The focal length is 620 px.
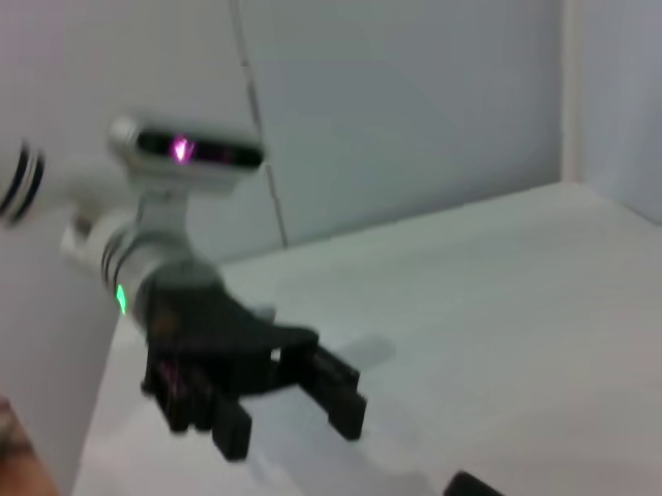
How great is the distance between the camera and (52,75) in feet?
2.10

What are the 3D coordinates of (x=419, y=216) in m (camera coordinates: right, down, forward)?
(0.107, -0.044, 0.823)

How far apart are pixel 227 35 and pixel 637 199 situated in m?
0.48

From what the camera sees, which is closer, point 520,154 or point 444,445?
point 444,445

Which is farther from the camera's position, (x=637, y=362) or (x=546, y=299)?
(x=546, y=299)

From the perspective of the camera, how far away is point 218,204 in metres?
0.74

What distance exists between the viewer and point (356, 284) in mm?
686

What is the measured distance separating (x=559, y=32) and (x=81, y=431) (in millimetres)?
782

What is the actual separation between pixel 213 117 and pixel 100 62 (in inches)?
4.89

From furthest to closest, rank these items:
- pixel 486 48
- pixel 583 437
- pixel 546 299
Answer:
pixel 486 48
pixel 546 299
pixel 583 437

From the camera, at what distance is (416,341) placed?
1.892 feet

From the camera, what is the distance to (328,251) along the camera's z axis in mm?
770

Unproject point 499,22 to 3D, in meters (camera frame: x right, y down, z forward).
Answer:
(0.187, -0.265, 0.735)

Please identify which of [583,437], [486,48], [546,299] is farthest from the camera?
[486,48]

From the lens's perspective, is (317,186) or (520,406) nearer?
(520,406)

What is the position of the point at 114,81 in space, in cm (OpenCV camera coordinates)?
(-23.2, -17.5, 65.4)

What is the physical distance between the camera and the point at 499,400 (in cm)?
49.4

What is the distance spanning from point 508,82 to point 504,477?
0.51m

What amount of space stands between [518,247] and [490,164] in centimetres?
16.3

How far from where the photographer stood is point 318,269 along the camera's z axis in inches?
28.80

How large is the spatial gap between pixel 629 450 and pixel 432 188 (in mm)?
447

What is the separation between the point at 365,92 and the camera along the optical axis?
0.73 meters

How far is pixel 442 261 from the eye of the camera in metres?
0.70
